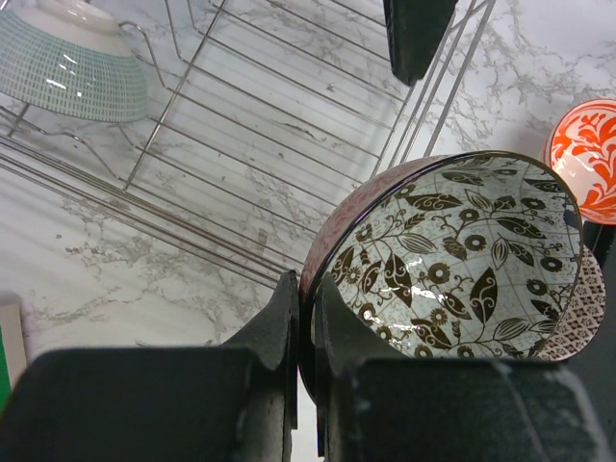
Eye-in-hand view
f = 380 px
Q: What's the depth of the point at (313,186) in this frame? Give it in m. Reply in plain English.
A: Around 0.368 m.
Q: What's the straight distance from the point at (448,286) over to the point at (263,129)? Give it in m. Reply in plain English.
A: Looks like 0.252 m.
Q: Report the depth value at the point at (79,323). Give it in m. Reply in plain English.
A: Roughly 0.339 m from the viewpoint.
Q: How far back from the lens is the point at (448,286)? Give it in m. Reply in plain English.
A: It's 0.181 m away.
